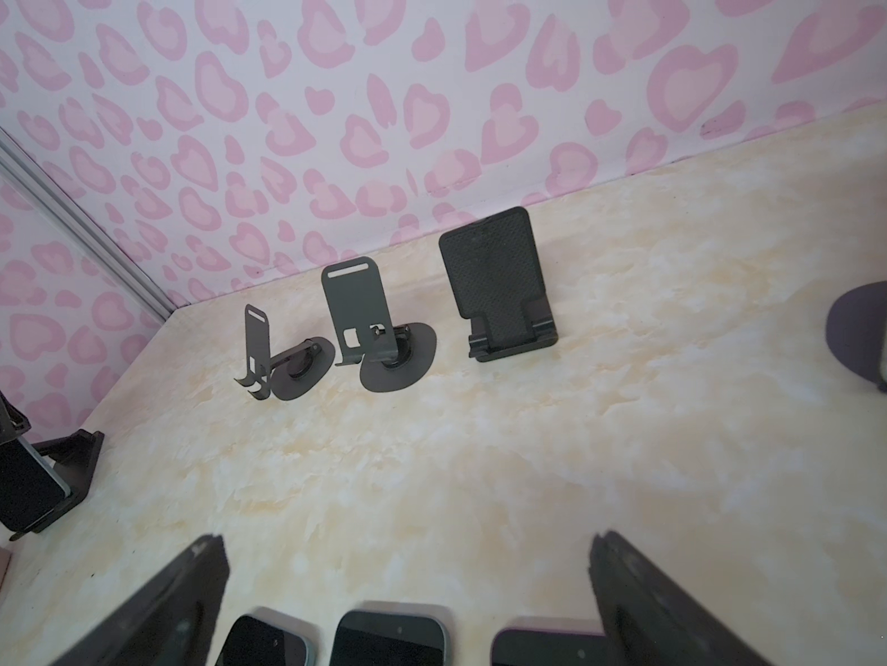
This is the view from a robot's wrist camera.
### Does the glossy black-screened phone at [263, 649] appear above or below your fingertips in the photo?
below

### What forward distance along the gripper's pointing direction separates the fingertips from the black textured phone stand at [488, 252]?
22.1 centimeters

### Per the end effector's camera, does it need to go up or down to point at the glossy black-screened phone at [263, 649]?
down

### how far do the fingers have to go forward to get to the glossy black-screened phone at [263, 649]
6.9 centimeters

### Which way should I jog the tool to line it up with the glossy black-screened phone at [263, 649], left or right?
left

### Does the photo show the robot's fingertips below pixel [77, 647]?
no

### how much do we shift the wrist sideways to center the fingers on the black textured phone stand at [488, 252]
right 6.7 centimeters

